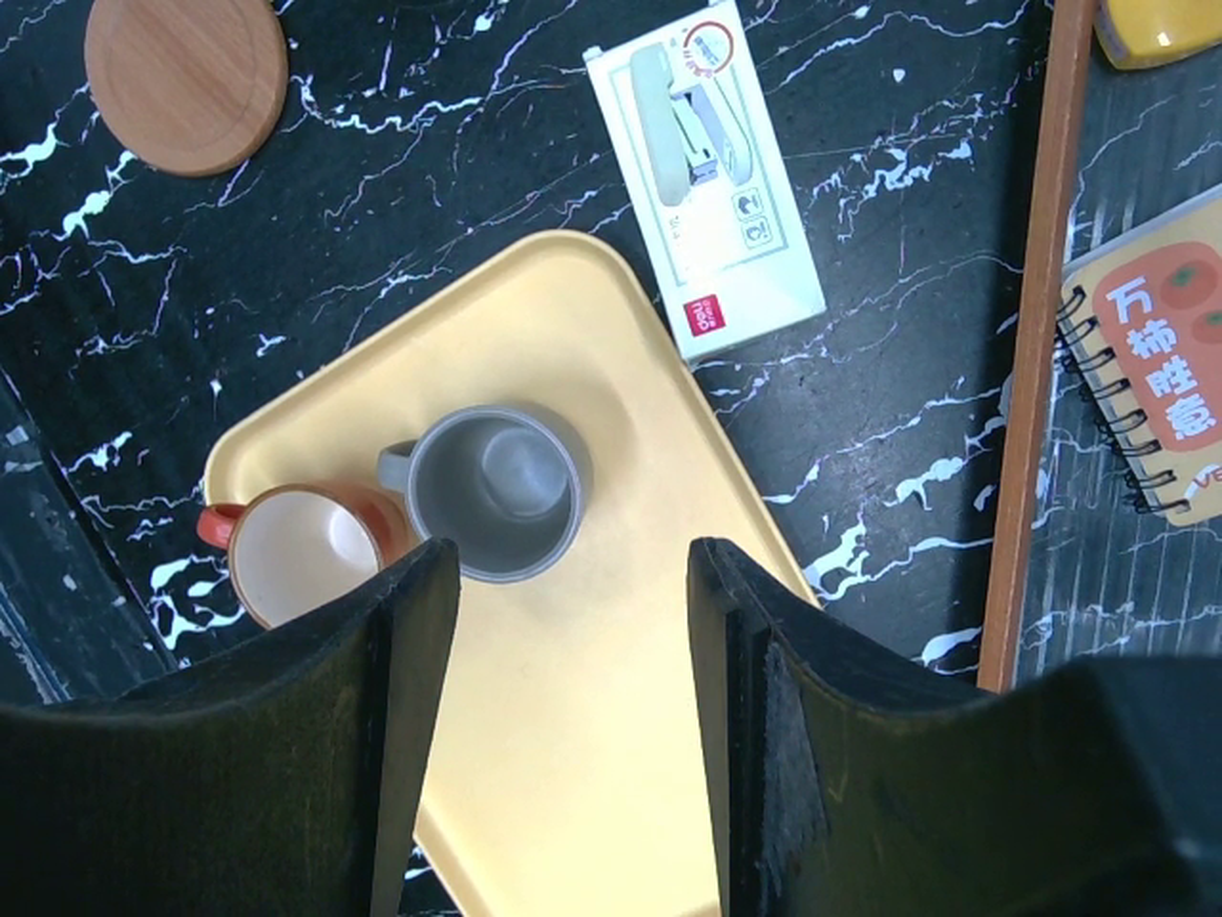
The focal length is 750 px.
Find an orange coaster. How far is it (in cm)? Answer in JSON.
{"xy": [188, 75], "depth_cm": 31.1}
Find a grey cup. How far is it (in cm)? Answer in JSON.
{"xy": [493, 482], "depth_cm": 31.9}
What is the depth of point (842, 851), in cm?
6.4
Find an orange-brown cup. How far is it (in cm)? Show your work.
Position in the image: (302, 543)
Edges: (229, 572), (388, 497)
Size in the image = sqrt((388 - 229)^2 + (572 - 497)^2) = 176 px
True size ≈ 6.7 cm
Depth = focal length * true size / size in the image = 750 * 6.7 / 176 = 28.6 cm
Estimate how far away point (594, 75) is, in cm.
26.2
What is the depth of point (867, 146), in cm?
28.4
